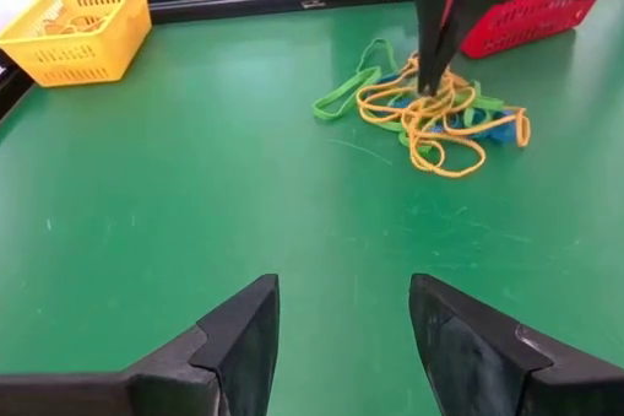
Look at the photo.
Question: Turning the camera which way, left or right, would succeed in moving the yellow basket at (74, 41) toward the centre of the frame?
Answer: left

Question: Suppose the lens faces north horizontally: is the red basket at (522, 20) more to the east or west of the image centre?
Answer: east

